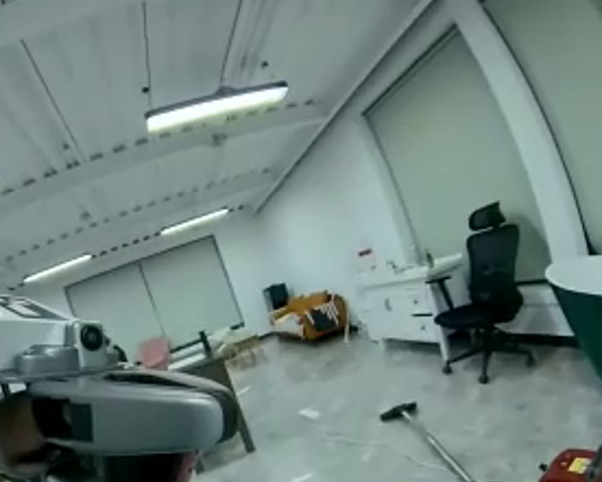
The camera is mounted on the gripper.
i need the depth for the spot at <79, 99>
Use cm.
~212.7 centimeters

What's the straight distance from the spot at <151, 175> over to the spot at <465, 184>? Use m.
~3.429 meters

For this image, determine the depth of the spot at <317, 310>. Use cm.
~481.9 centimeters

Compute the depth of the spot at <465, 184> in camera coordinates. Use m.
~3.045 meters

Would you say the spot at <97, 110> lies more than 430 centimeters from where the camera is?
No

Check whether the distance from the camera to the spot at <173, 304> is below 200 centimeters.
No

